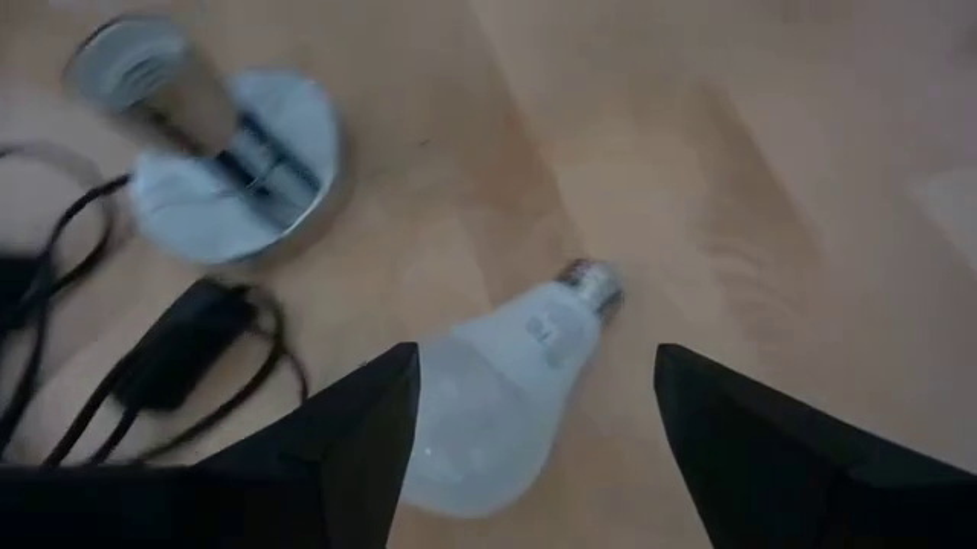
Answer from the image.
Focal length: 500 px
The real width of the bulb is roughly 4.9 centimeters.
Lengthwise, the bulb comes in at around 7.7 centimeters.
